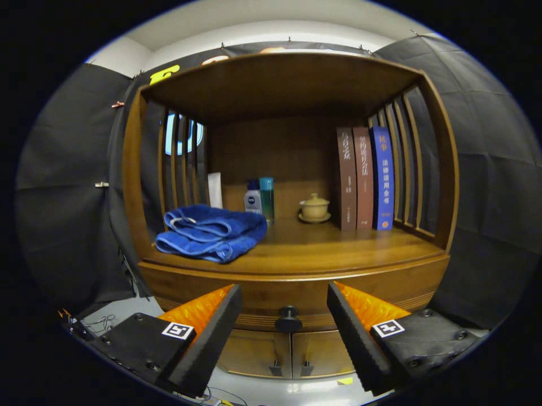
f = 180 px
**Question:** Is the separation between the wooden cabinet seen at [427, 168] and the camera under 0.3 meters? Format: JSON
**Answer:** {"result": false}

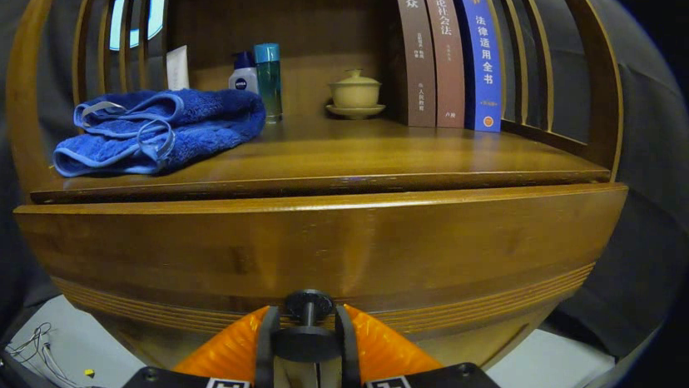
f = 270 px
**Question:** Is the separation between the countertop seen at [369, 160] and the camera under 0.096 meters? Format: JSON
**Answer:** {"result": false}

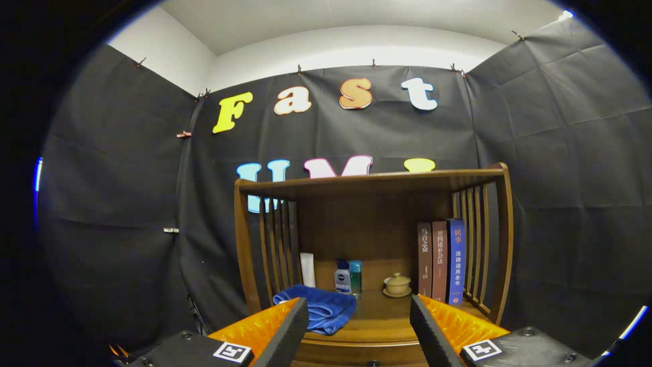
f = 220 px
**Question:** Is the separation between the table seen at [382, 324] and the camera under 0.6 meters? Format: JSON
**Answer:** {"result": true}

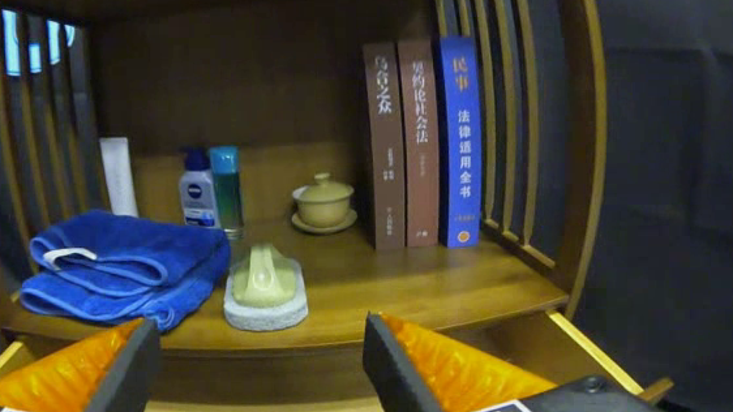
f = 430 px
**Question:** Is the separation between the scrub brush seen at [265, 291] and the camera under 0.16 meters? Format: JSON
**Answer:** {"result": false}

